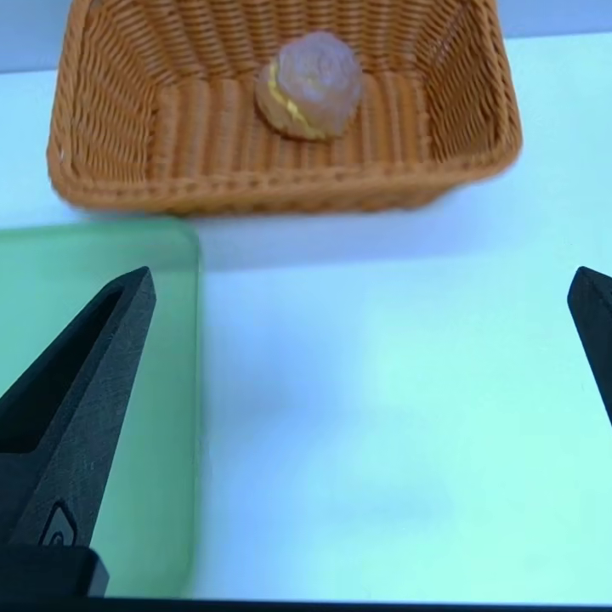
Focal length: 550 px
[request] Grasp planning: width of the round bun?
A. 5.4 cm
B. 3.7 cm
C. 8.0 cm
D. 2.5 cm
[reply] C
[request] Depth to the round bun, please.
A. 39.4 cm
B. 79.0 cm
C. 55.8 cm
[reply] A
